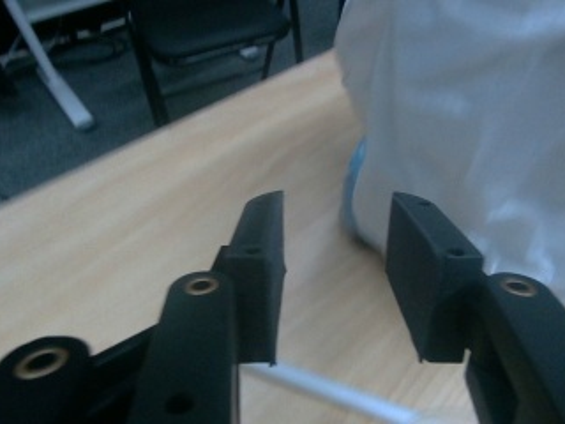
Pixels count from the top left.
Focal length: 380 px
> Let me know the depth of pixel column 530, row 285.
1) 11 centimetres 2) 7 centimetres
2
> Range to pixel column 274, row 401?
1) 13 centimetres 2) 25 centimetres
2
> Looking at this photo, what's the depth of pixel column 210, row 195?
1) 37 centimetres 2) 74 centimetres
1
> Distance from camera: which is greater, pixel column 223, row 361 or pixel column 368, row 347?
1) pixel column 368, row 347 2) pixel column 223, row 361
1
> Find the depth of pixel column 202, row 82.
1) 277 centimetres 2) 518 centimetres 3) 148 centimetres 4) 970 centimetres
3
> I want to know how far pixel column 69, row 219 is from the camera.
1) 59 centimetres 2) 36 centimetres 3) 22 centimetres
2
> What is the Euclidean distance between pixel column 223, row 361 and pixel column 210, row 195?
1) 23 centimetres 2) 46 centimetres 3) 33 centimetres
3
